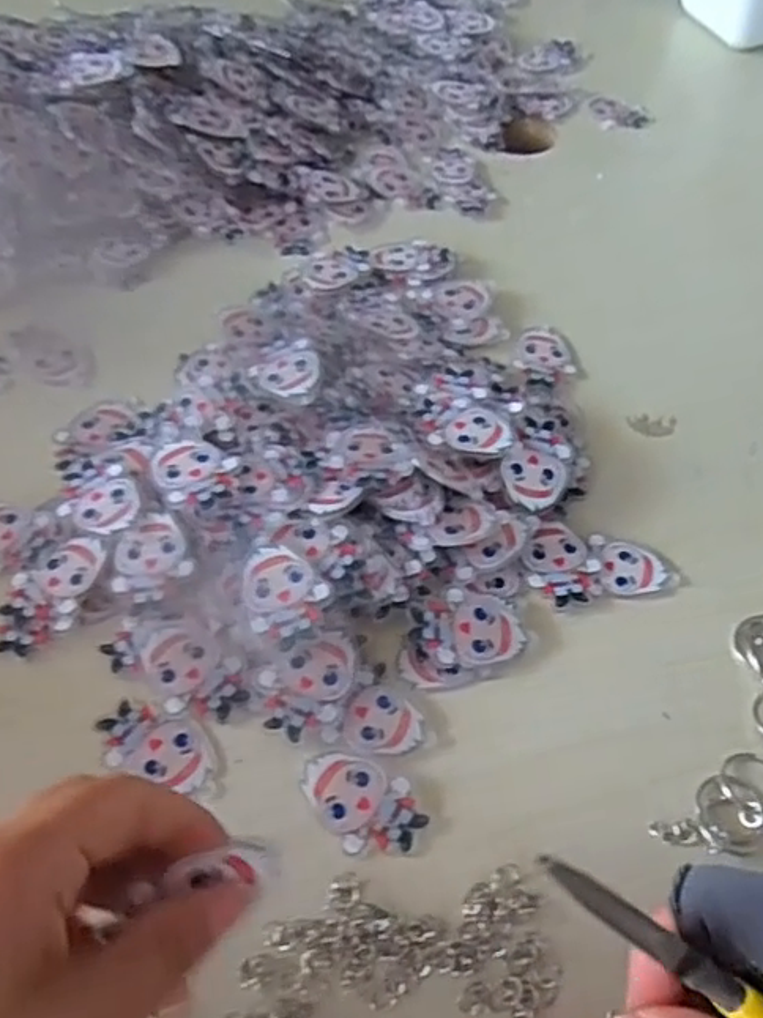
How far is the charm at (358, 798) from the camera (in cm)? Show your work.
Edges: (309, 804), (420, 804)
Actual span ≈ 3.8 cm
Apparent span = 420 - 309 = 111 px
Focal length ≈ 910 px
Depth = focal length × actual span / apparent span = 910 × 3.8 / 111 = 31.2 cm
